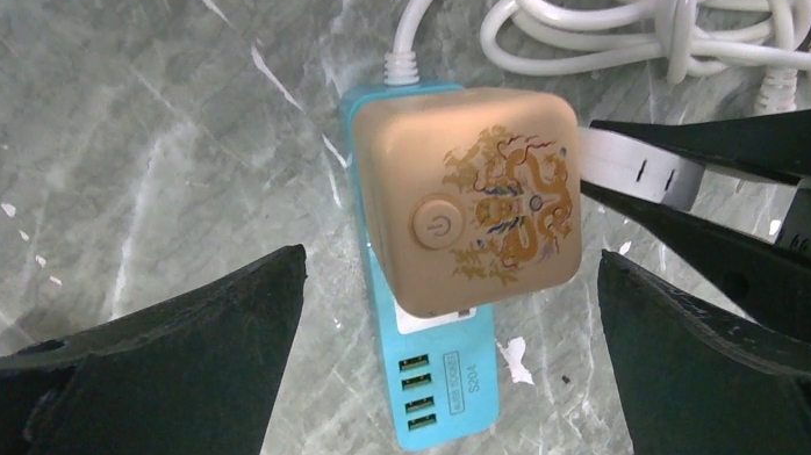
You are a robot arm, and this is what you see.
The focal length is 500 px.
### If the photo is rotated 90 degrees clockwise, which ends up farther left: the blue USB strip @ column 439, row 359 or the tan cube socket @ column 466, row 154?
the blue USB strip

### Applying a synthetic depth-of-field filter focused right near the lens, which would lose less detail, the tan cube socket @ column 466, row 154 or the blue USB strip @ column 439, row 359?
the tan cube socket

